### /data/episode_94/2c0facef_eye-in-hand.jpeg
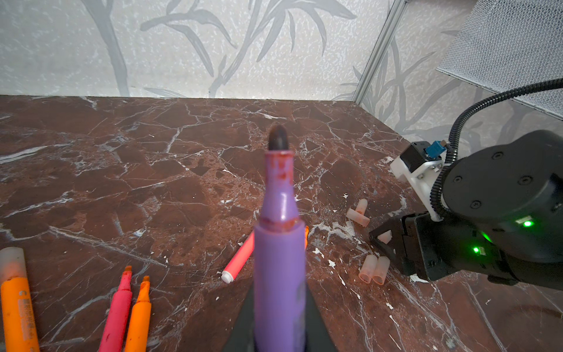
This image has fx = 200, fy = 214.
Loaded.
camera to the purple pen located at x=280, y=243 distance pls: It's roughly 5.5 cm from the lens.
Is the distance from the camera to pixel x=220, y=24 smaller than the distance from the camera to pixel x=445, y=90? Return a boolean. true
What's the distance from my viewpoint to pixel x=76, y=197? Roughly 25.7 cm from the viewpoint.
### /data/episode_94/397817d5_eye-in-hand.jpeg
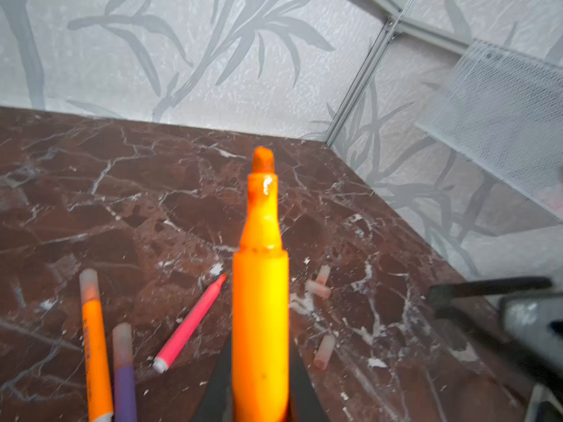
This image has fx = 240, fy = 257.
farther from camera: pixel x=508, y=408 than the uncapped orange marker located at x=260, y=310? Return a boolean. true
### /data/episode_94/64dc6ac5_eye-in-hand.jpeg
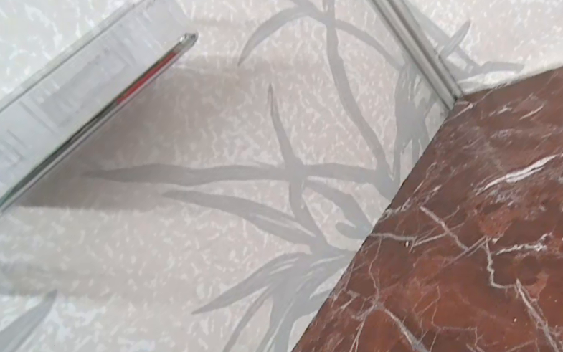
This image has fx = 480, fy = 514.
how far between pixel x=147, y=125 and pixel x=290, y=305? ~28.8 cm
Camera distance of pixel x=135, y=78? I'd say 53.3 cm.
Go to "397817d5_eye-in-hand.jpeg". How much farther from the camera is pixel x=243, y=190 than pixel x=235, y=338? Looks like 40.3 cm.
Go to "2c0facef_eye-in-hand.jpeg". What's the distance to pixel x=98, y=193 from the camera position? Somewhere near 26.7 cm.
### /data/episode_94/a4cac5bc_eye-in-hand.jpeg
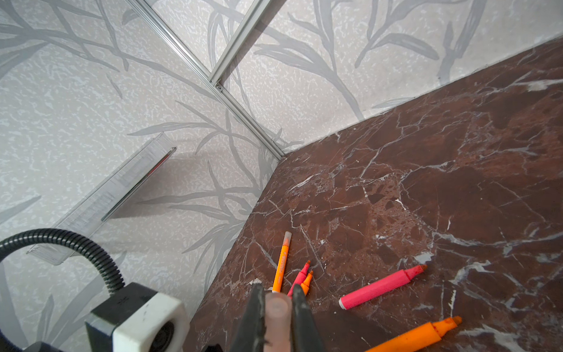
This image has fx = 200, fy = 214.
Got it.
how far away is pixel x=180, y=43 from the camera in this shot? I'd say 70.4 cm.
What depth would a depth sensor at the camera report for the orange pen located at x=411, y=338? Close to 21.6 cm.
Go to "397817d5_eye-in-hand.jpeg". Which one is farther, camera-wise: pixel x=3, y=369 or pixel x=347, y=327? The farther one is pixel x=347, y=327.
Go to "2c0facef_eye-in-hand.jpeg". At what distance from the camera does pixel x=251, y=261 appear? Roughly 24.9 cm.
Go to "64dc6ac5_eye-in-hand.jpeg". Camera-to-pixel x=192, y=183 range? Somewhere near 65.5 cm.
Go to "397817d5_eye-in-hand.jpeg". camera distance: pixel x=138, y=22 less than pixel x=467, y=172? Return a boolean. true
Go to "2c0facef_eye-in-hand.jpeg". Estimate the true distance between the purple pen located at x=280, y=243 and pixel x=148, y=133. Somewhere around 42.2 cm.
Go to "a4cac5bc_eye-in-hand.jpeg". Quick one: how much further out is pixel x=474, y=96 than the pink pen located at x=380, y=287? 10.4 cm, approximately.
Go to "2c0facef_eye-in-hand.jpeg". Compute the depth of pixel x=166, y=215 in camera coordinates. 26.6 cm, roughly.
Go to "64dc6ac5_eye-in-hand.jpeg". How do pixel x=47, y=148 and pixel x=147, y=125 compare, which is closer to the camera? The nearer one is pixel x=47, y=148.
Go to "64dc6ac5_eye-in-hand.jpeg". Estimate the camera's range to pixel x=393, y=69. The camera is 78.5 cm from pixel x=393, y=69.
